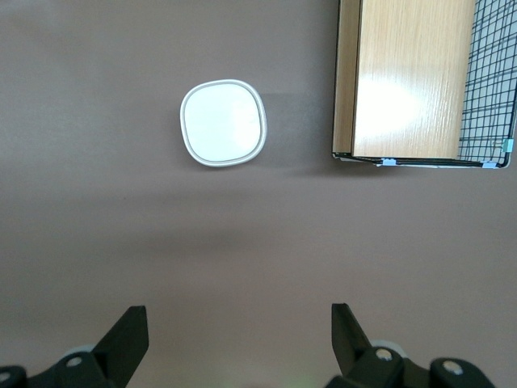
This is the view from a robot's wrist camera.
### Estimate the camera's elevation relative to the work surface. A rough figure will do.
It's 63 cm up.

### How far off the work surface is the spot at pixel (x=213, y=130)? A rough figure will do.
Its height is 13 cm.

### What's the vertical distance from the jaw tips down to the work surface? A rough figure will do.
The drop is 48 cm.

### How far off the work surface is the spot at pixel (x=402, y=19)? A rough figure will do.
It's 17 cm up.

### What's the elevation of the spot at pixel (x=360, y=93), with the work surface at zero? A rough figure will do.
It's 16 cm up.

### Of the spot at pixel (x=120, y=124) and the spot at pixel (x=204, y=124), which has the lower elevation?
It's the spot at pixel (x=120, y=124).

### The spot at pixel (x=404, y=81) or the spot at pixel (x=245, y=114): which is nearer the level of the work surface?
It's the spot at pixel (x=245, y=114).

